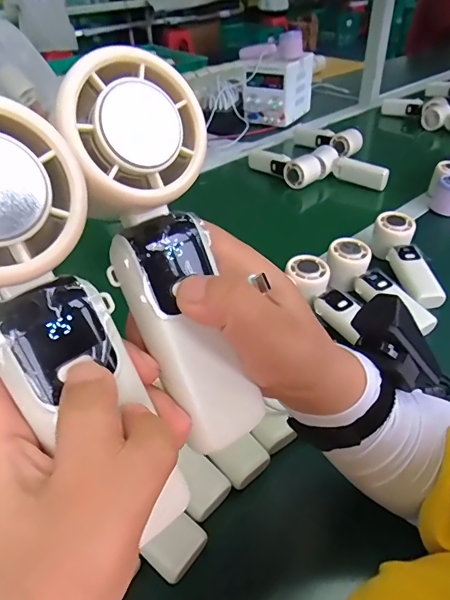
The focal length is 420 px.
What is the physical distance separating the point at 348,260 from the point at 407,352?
31.0 cm

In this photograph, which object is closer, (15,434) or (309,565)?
(15,434)

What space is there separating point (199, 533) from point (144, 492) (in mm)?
238

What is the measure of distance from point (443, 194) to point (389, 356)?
58.5 centimetres

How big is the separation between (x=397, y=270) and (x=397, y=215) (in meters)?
0.095

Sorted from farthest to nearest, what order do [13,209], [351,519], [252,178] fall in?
[252,178], [351,519], [13,209]

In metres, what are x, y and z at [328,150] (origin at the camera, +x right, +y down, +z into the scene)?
(0.209, -0.303, 0.861)

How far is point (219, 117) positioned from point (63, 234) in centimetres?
106.5

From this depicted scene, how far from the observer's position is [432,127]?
1.072 m

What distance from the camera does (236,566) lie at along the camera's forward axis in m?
0.432

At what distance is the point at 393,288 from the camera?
0.532 m

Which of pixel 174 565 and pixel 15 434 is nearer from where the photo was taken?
pixel 15 434

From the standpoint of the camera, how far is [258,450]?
1.281 feet

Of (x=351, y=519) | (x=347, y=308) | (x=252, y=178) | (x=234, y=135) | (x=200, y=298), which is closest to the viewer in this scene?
(x=200, y=298)

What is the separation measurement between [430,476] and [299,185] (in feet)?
2.114

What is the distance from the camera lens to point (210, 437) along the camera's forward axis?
0.196 m

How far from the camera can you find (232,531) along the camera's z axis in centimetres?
43.8

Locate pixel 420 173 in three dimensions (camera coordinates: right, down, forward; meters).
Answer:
(0.543, -0.352, 1.182)

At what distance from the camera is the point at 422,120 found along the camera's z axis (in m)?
1.112

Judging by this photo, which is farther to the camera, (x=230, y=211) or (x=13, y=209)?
(x=230, y=211)

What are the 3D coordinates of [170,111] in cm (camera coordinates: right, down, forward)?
(-2.0, -7.0, 15.8)

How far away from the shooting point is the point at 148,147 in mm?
161

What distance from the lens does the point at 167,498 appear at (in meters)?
0.176
